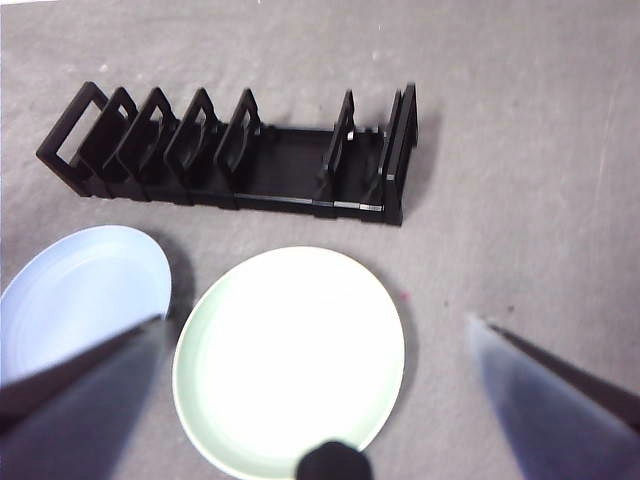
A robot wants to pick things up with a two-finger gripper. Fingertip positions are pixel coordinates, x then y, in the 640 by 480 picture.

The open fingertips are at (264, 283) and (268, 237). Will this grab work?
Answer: Yes

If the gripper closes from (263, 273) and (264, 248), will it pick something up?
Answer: Yes

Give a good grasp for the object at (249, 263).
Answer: [[286, 243], [286, 266]]

